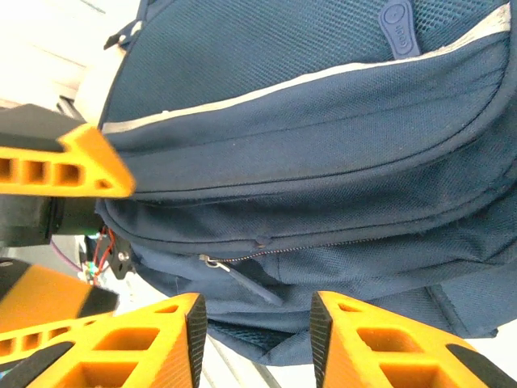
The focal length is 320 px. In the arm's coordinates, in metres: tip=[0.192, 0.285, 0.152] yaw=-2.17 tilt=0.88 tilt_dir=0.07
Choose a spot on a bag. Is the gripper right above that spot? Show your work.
Bag: pixel (311, 147)
Spot straight below the gripper: (340, 288)
Gap right in the picture ≈ -0.002 m
Gap up in the picture ≈ 0.061 m
Picture right, in the arm's axes = (cos(yaw), sin(yaw)) = (cos(-2.17), sin(-2.17)) = (-0.564, -0.826)
Picture up, in the arm's axes = (-sin(yaw), cos(yaw)) = (0.826, -0.564)
Move = gap right × picture right + gap up × picture up = -0.002 × (-0.564, -0.826) + 0.061 × (0.826, -0.564) = (0.052, -0.033) m
Goal = tip + move = (0.192, 0.285) + (0.052, -0.033) = (0.244, 0.252) m
Distance to move = √(0.052² + (-0.033)²) = 0.062 m
Lined up (within 0.02 m)? 0.062 ≥ 0.02, so no
